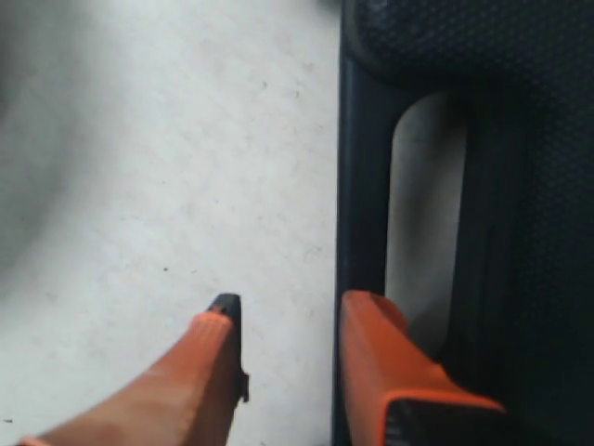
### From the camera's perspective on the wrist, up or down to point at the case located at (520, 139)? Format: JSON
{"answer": "up"}

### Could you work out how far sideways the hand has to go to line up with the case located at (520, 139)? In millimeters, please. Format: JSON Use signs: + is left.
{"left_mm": -48}

